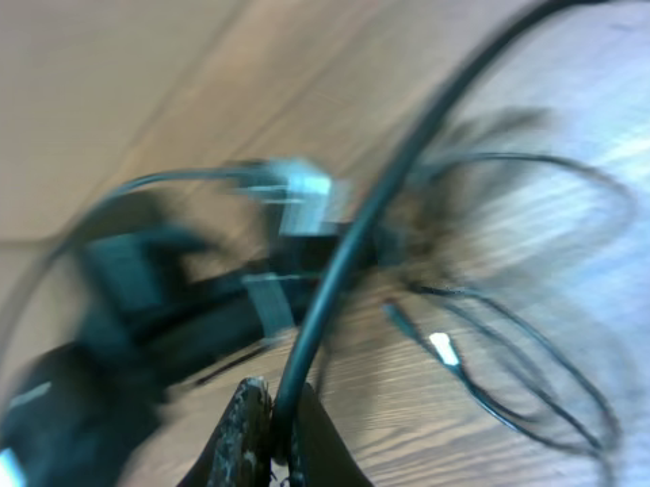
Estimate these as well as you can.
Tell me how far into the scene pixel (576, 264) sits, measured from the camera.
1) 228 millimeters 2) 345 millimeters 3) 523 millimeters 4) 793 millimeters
2
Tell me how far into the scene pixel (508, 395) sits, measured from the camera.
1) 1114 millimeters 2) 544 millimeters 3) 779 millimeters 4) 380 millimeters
4
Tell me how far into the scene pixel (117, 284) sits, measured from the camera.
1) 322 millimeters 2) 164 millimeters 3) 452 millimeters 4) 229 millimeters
4
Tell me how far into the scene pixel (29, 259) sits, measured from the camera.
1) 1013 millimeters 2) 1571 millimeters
1
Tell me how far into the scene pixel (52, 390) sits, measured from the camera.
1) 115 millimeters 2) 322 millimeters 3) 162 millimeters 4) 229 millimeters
4
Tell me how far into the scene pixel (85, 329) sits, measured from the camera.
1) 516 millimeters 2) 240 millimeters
2
